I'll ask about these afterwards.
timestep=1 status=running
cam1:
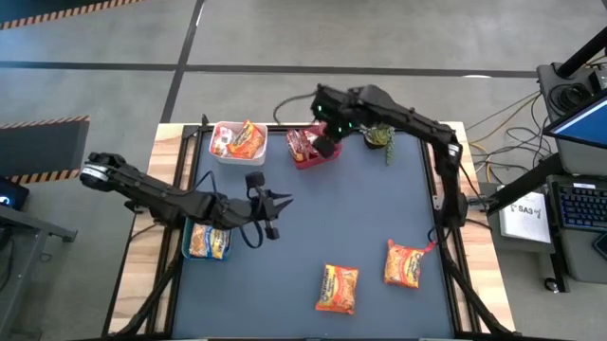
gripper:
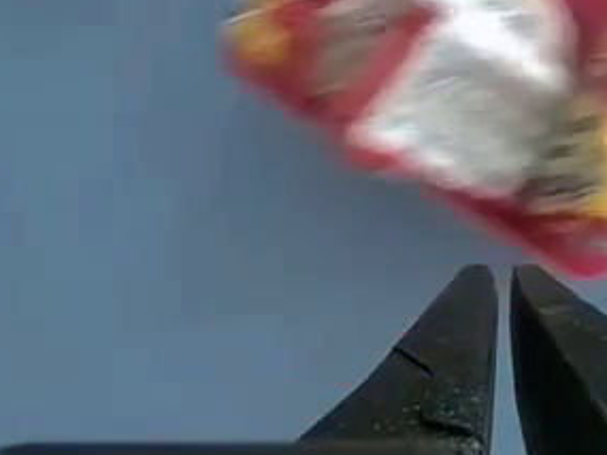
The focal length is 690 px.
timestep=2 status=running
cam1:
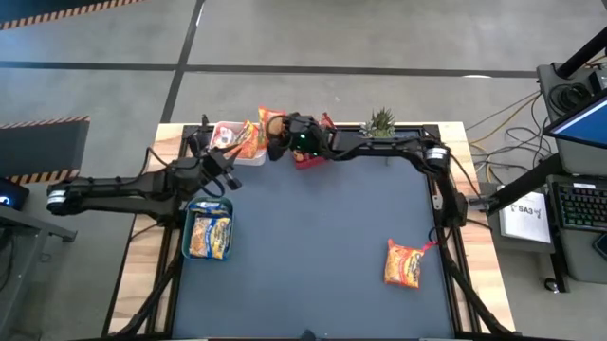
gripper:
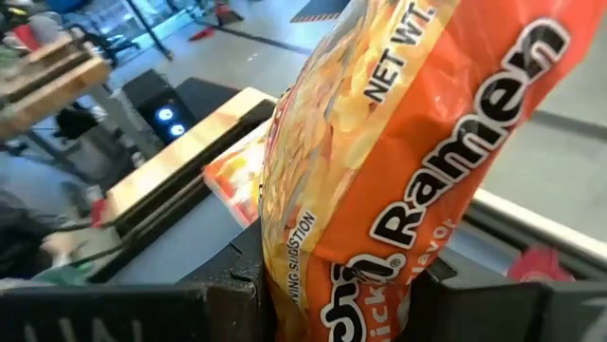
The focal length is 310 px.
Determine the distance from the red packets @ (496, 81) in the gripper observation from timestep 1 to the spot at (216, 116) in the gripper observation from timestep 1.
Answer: 6.2 inches
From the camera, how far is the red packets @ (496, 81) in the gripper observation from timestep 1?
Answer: 9.6 inches
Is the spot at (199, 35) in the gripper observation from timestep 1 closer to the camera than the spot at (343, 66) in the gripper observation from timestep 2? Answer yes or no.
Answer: no
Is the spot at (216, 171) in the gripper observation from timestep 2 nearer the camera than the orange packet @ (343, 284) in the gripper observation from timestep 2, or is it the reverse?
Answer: the orange packet @ (343, 284) in the gripper observation from timestep 2
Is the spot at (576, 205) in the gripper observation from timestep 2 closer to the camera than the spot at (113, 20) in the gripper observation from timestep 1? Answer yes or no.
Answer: no
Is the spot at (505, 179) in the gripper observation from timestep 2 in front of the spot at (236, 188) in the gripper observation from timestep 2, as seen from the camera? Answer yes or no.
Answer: no
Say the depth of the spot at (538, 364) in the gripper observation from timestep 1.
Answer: 3.5 inches
